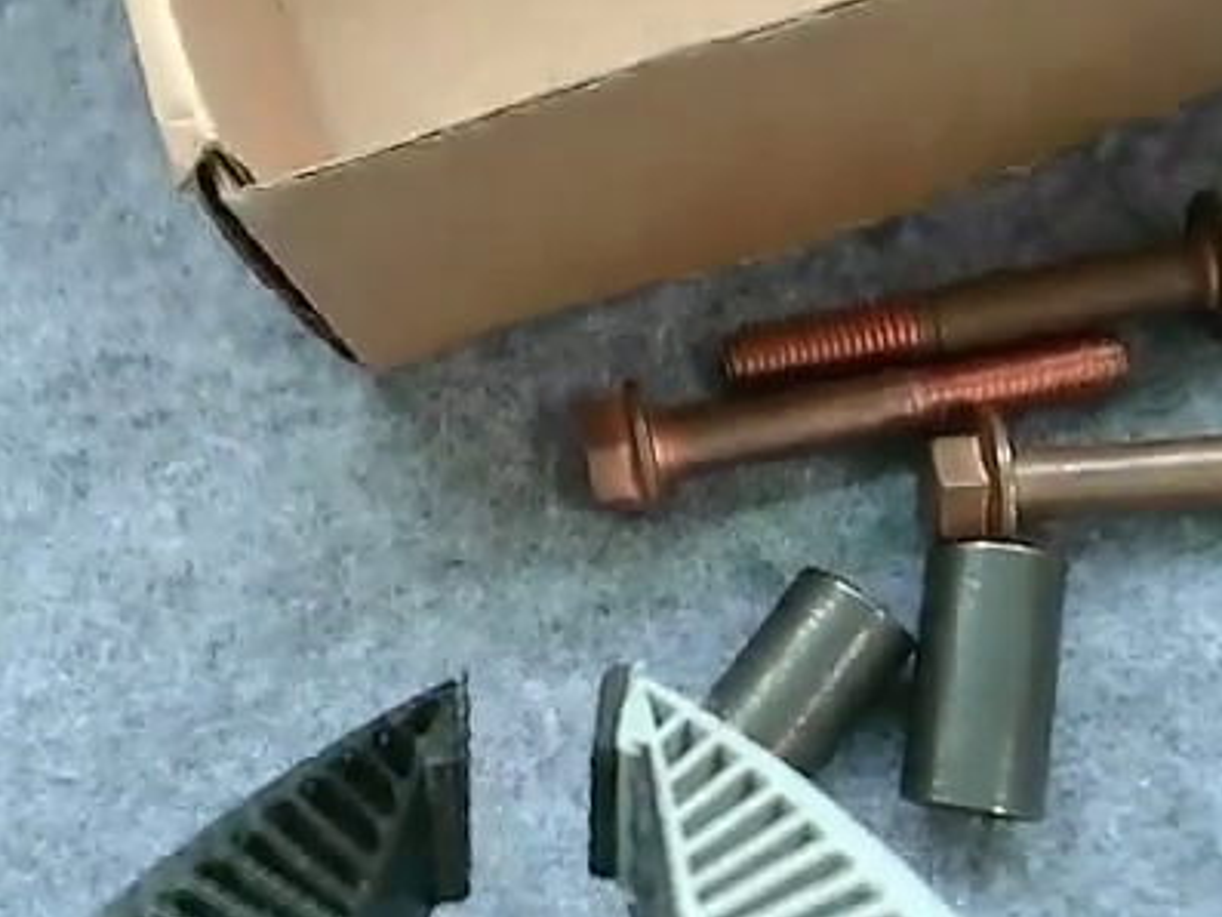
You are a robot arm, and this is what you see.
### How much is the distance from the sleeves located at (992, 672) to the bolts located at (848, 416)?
3.9 cm

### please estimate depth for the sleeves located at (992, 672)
17.1 cm

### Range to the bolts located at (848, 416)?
18.8 cm

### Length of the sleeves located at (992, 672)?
3.3 cm

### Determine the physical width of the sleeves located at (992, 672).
1.7 cm

